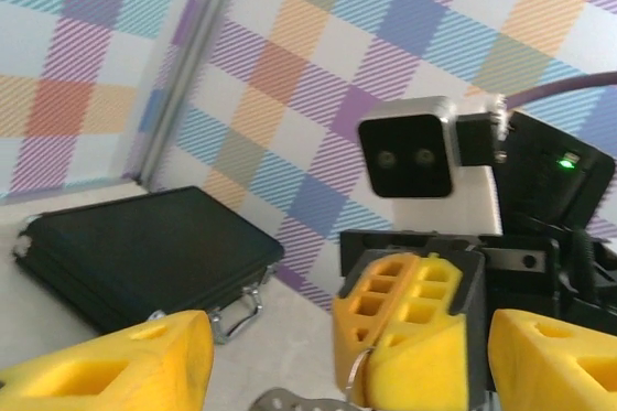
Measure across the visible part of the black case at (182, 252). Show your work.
Physical span ≈ 31.3 cm
Edge pixels: (38, 280), (270, 236)
Apparent span = √((270 - 38)² + (280 - 236)²) = 236 px
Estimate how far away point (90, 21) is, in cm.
60.1
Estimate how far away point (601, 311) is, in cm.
25.6
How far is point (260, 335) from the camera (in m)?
0.579
